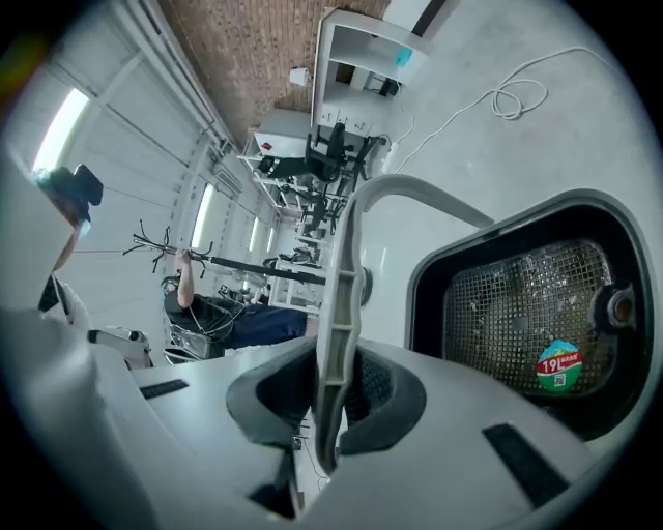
* **distance between the surface at (207, 276) and the surface at (232, 195):** 2.2 m
* **more distant: the surface at (270, 153) or the surface at (261, 136):** the surface at (270, 153)
* **more remote of the surface at (247, 151) and the surface at (232, 195):** the surface at (232, 195)
* **d_depth(the surface at (207, 276), the surface at (405, 265)):** 2.7 m
* **the surface at (287, 248) camera depth:** 4.7 m
* **estimated 3D distance, the surface at (247, 151) to the surface at (287, 248):** 2.9 m
* **true distance the surface at (270, 153) to the surface at (261, 136):** 0.4 m
